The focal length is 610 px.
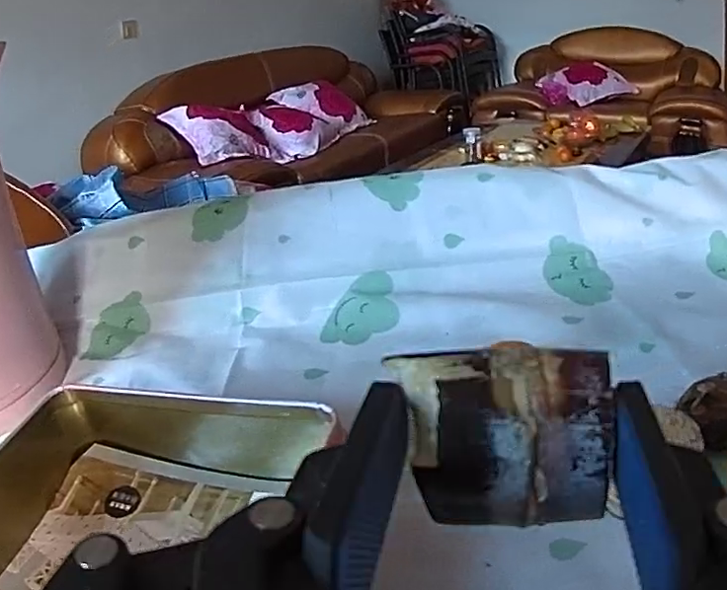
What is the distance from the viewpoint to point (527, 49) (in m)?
4.03

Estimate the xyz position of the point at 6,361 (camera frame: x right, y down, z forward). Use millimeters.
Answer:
(-218, 43, 317)

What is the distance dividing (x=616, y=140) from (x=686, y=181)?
74.55 inches

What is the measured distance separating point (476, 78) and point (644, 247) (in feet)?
12.75

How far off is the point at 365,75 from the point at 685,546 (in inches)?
154.77

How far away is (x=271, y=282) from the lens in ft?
1.34

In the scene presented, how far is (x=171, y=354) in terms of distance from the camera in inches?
14.51

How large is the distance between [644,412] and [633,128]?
8.001 feet

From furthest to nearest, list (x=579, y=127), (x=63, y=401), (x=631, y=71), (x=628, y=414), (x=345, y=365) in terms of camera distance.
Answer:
1. (x=631, y=71)
2. (x=579, y=127)
3. (x=345, y=365)
4. (x=63, y=401)
5. (x=628, y=414)

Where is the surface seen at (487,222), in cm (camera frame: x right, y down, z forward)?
(8.7, -5.1, 41.7)

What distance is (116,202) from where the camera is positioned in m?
1.30

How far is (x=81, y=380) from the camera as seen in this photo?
35.7 centimetres

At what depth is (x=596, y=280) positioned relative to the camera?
385 millimetres

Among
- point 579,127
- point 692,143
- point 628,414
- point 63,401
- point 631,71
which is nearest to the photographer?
point 628,414

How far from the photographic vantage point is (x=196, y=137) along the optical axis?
7.832 ft

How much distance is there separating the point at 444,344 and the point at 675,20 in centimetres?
416.9

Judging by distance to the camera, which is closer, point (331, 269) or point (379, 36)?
point (331, 269)

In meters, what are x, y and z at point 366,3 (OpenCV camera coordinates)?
(-0.054, -2.161, 4.163)

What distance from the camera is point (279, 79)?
3.13 meters

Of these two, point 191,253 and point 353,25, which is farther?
point 353,25

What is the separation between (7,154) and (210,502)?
99.22 inches

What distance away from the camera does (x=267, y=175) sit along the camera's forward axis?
87.03 inches

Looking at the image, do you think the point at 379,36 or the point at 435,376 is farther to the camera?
the point at 379,36
